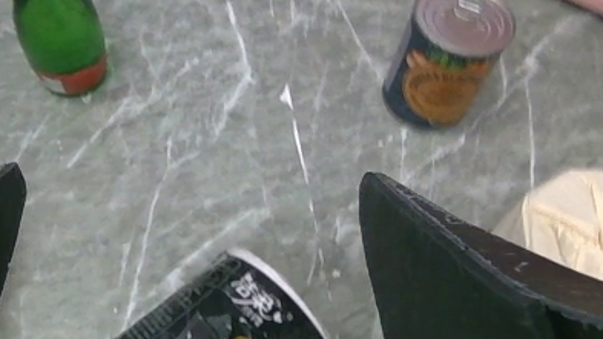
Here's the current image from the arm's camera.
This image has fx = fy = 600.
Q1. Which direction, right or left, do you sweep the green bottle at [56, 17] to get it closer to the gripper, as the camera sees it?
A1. Right

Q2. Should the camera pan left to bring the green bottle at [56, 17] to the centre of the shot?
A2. Yes

